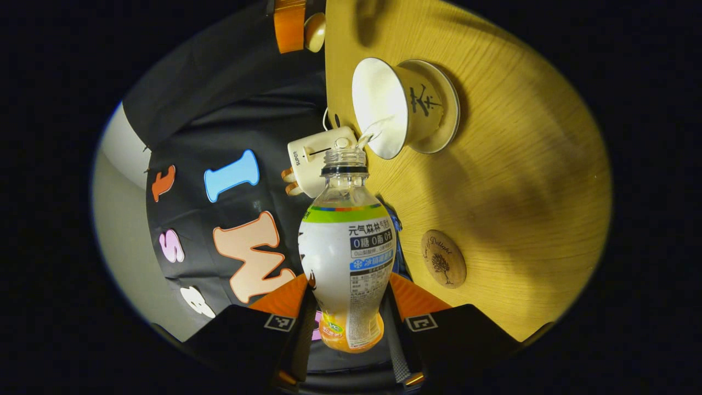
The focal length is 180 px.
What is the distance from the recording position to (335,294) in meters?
0.087

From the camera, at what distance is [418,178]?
21.2cm

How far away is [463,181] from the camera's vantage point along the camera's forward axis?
0.457ft

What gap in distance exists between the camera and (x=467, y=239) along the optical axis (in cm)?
15.4

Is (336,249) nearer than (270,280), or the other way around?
(336,249)

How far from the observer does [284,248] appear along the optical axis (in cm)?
63.1

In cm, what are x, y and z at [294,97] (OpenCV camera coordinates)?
(-24.1, -47.3, 57.3)

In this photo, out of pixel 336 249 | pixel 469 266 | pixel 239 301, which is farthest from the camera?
pixel 239 301

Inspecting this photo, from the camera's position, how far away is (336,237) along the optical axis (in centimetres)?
8.2

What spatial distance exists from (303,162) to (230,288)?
29.64 inches

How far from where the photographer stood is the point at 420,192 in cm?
22.1

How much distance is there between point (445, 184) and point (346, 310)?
16.2 centimetres

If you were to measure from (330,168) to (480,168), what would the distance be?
117mm

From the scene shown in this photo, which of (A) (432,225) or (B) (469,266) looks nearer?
(B) (469,266)

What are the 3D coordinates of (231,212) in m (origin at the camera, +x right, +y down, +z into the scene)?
(-0.504, 0.054, 0.597)

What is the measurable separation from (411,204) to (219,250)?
2.592 ft

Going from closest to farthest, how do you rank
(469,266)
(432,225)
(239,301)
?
(469,266) → (432,225) → (239,301)

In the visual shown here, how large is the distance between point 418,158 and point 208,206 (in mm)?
818

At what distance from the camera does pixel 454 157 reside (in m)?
0.139

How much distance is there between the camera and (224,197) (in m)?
0.592

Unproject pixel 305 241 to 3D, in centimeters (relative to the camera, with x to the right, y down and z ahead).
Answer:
(-2.6, 2.6, 9.1)

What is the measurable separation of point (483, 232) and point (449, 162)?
0.084 metres
